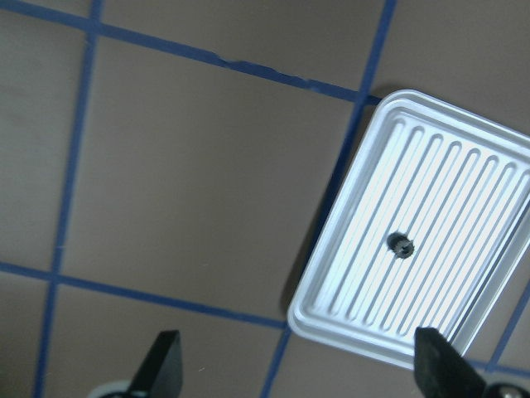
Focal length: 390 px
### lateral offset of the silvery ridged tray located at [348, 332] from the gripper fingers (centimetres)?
right: 7.2

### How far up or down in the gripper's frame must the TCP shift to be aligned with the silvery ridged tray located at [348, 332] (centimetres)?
down: 10.6

